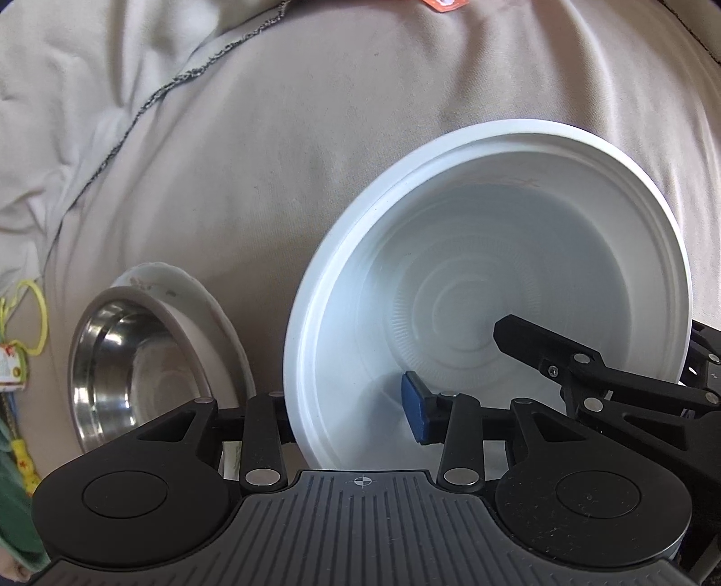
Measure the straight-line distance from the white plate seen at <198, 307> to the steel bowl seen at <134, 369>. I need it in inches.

Approx. 3.7 in.

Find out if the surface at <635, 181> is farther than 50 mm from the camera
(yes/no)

Yes.

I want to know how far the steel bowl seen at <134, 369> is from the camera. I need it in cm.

Approx. 22.3 cm.

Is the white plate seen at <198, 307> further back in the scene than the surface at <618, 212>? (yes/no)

Yes.

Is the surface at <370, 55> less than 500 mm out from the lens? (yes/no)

Yes.

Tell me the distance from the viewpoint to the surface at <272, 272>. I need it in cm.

Approx. 22.9 cm.

